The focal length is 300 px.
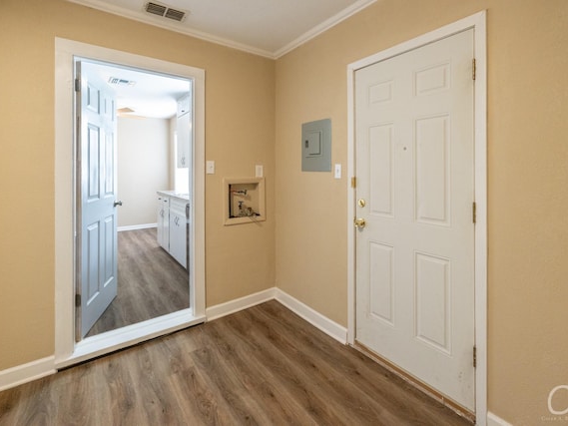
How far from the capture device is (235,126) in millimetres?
2845

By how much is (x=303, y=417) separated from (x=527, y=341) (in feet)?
3.92

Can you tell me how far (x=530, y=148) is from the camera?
4.31 ft

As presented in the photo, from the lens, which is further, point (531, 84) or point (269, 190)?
point (269, 190)

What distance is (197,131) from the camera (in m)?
2.63

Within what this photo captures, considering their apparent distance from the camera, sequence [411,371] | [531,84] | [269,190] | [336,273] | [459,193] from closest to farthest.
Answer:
[531,84], [459,193], [411,371], [336,273], [269,190]

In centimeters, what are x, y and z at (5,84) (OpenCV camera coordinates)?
(-169, -78, 190)

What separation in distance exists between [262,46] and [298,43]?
1.24ft

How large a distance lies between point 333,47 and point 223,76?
40.5 inches

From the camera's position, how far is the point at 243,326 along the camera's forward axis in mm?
2647

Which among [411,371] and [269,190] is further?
[269,190]

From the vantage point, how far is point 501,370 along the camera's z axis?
1.44 m

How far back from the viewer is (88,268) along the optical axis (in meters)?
2.46

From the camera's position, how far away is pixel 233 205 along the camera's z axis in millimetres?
3001

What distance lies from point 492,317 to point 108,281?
3149 mm

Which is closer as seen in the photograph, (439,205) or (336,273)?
(439,205)

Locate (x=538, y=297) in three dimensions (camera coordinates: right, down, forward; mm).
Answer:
(1166, 388, 1313)

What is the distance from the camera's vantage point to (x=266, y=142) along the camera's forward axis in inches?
120

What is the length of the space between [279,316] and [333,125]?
1790mm

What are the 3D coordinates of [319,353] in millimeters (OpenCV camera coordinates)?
(273, 1053, 2226)

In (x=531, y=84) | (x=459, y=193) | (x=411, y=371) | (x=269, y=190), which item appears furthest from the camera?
(x=269, y=190)

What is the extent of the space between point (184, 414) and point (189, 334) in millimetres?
886

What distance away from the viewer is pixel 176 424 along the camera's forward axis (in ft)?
5.31
